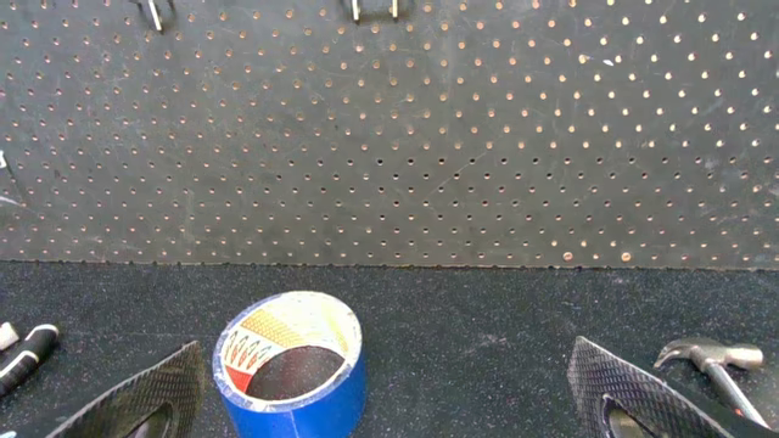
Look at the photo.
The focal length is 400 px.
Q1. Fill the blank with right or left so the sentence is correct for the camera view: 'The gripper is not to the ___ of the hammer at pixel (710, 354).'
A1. right

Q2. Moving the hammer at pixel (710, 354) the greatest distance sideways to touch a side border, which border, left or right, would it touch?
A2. left

